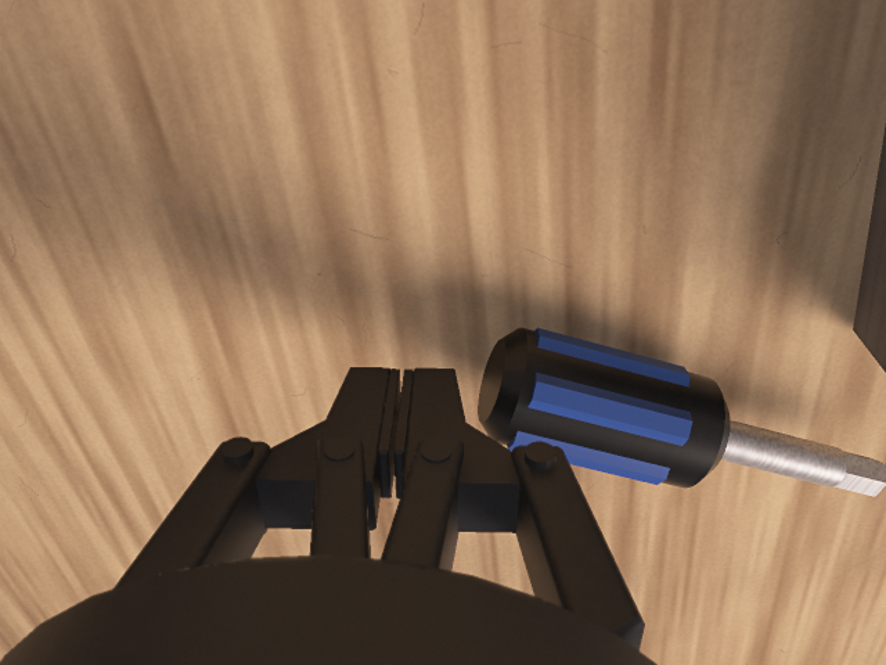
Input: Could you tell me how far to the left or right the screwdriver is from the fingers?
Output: 0.042 m to the right
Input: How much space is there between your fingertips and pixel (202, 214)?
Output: approx. 0.048 m
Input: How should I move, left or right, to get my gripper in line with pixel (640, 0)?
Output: right
